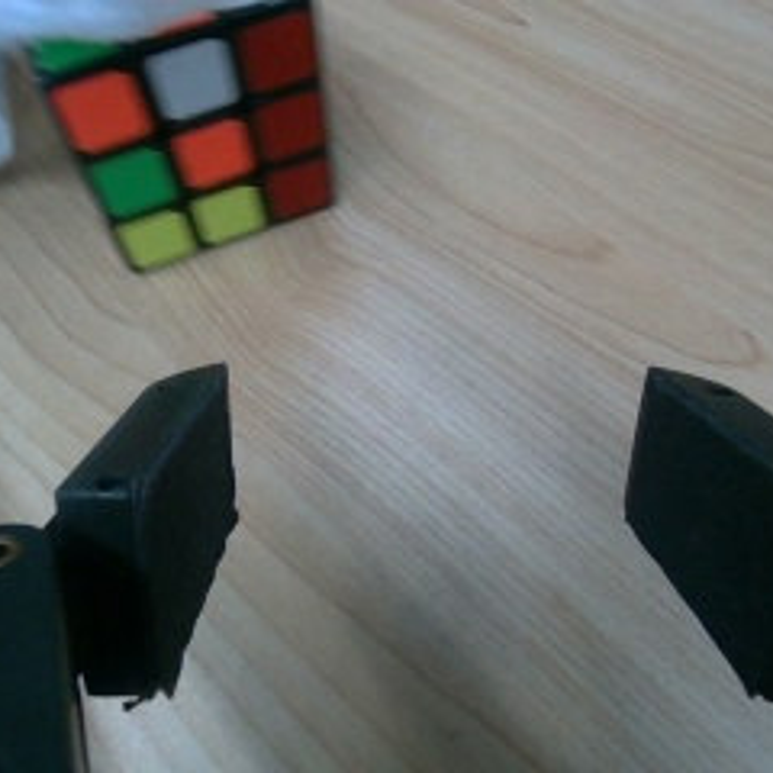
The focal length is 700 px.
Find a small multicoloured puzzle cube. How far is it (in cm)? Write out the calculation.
Pixel: (185, 104)
Edge pixels: (77, 159), (324, 113)
Apparent size = √((324 − 77)² + (159 − 113)²) = 251 px
Real size ≈ 5.6 cm
Depth = focal length × real size ÷ apparent size = 700 × 5.6 ÷ 251 = 15.6 cm
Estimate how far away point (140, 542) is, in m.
0.065
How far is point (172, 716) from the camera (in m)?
0.123
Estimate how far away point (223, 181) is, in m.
0.166
